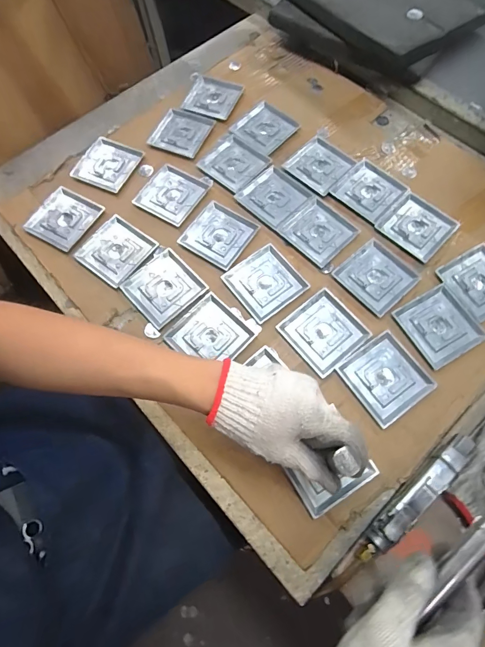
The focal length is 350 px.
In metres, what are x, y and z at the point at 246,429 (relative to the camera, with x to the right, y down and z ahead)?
(0.004, 0.096, 0.320)

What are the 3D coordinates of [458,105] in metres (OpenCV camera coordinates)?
(0.355, -0.358, 0.551)

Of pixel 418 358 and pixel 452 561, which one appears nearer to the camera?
pixel 452 561

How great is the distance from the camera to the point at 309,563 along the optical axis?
1.223 feet

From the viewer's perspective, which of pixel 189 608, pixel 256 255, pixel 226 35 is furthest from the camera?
pixel 189 608

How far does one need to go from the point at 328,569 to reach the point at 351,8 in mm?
794

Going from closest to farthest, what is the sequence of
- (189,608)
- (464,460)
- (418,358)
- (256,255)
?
(464,460) → (418,358) → (256,255) → (189,608)

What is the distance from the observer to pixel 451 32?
1.778ft

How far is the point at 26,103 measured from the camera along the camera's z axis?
2.279ft

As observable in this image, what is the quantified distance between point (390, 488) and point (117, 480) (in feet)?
1.045

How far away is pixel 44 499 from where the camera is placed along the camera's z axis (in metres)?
0.384

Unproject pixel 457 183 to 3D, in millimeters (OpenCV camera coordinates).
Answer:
(339, -222, 532)

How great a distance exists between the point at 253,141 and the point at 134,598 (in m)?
0.650

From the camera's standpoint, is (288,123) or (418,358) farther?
(288,123)

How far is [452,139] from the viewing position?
1.837 feet

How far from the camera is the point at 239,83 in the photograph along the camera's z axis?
62.0cm

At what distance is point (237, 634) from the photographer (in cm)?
90.6

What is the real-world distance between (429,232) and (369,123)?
230 mm

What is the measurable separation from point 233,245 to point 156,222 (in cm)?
12.7

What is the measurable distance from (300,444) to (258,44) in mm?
720

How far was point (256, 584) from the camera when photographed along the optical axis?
0.961 m

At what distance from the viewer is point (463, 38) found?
1.920 feet

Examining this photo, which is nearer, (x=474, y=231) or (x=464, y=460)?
(x=464, y=460)
